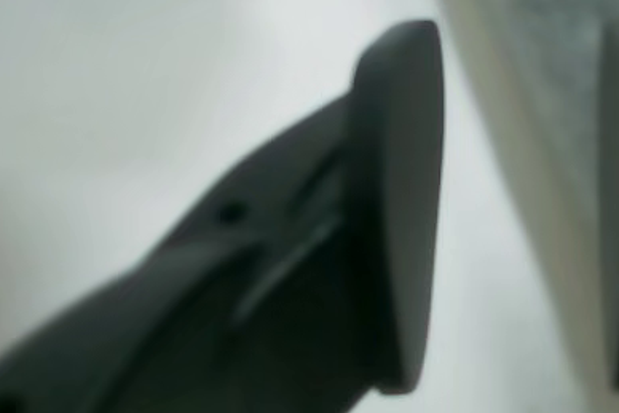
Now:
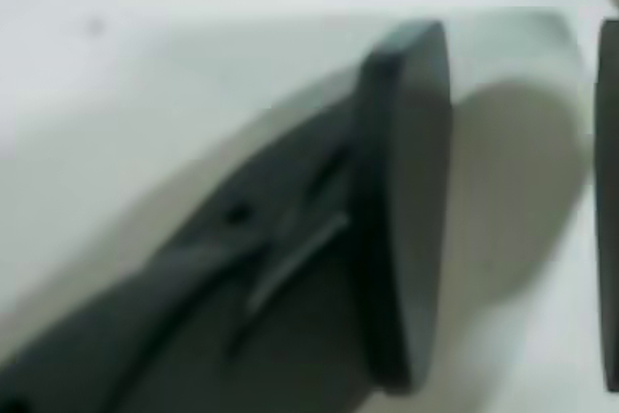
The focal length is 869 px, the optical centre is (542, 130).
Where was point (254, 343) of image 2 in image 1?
on the gripper
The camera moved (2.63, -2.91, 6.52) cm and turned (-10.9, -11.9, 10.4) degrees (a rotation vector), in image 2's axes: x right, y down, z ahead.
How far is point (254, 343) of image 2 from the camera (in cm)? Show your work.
In image 1: it moves with the camera, so can't triangulate
Depth by eye: about 7.3 cm
